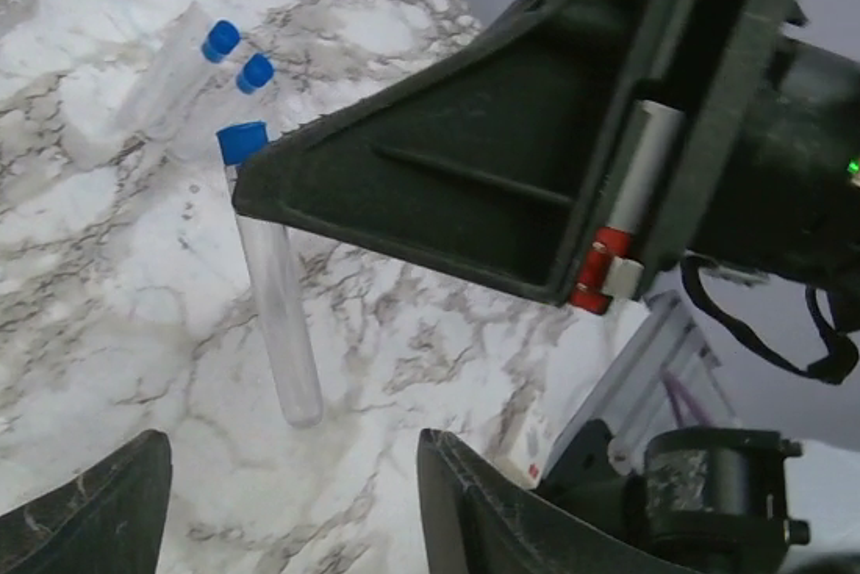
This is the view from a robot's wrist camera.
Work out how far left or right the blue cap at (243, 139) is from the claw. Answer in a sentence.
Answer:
It comes to 14 mm to the left.
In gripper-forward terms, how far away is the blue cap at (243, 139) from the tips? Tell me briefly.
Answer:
About 67 mm.
